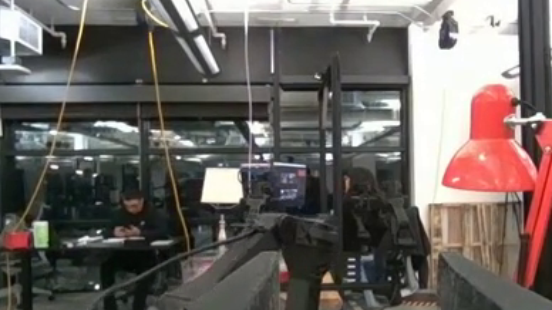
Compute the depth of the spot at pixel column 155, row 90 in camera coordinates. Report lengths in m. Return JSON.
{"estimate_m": 5.230}

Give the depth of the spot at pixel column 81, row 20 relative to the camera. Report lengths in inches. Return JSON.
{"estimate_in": 206.0}

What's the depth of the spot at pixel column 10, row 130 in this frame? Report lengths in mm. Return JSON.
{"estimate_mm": 5248}

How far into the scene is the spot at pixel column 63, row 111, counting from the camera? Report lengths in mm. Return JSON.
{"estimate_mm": 5251}

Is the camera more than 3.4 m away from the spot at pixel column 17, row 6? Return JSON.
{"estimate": true}

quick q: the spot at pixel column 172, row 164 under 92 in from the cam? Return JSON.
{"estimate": false}

